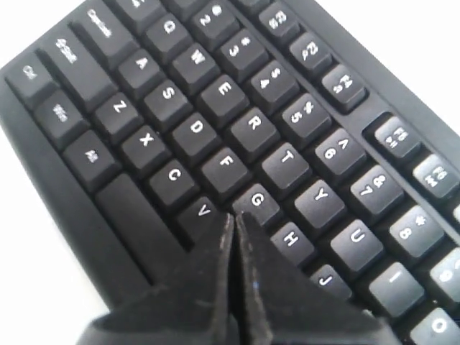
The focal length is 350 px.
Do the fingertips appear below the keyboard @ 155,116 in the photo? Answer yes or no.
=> Yes.
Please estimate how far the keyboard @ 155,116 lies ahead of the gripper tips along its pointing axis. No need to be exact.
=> About 0.04 meters.
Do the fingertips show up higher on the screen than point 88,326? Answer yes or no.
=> Yes.
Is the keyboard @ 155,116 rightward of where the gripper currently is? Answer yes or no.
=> no
